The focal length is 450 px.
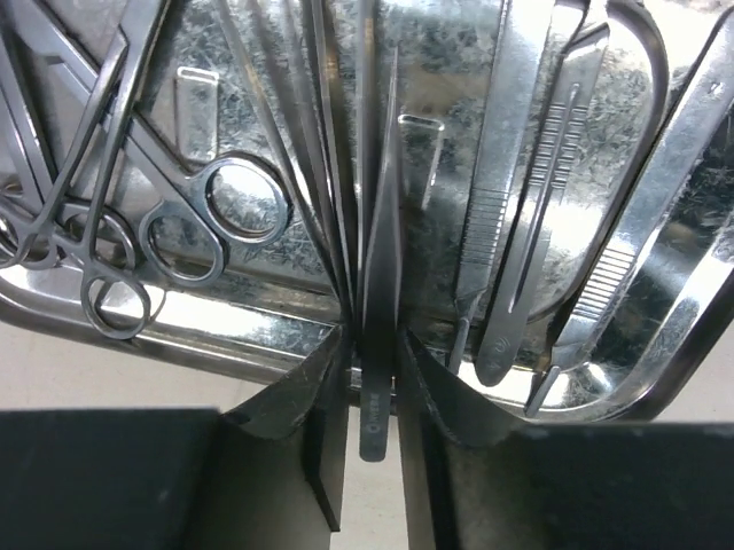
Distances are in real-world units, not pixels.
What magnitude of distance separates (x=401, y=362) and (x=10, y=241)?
0.446 ft

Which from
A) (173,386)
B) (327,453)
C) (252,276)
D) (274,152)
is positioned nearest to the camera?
(327,453)

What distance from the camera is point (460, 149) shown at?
115 millimetres

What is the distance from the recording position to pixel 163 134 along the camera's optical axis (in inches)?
4.88

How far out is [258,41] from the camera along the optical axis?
4.28 inches

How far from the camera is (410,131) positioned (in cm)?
11.4

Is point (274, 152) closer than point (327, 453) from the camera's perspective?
No

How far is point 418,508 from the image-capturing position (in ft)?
0.29

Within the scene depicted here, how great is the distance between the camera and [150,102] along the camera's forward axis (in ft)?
0.39

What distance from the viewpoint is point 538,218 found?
0.396ft

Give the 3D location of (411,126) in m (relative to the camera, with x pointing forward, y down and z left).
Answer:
(0.114, -0.039, -0.009)

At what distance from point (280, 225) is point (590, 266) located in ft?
0.29

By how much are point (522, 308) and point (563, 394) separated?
1.48 inches

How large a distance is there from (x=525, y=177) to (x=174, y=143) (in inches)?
3.76

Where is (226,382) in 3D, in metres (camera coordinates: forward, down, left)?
(0.168, 0.037, 0.056)

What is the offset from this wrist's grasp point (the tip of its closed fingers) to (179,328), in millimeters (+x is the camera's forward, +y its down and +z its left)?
(8, -2, 67)

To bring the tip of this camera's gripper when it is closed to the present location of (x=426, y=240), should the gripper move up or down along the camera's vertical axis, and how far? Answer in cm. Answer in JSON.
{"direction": "up", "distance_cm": 3.0}

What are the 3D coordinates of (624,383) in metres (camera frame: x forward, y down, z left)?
(0.143, 0.032, -0.080)

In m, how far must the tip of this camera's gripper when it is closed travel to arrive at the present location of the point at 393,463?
0.06

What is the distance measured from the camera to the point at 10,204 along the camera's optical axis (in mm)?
140

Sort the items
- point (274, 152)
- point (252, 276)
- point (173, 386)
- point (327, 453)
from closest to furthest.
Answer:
point (327, 453)
point (274, 152)
point (252, 276)
point (173, 386)

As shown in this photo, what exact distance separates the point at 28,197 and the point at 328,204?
0.10m

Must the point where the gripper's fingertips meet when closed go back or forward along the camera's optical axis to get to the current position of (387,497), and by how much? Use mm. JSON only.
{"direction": "forward", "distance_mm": 42}

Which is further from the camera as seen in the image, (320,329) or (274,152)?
(320,329)

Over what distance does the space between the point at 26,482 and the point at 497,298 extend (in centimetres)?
11.9

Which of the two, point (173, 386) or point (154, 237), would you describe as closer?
point (154, 237)

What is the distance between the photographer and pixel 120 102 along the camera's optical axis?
118 millimetres
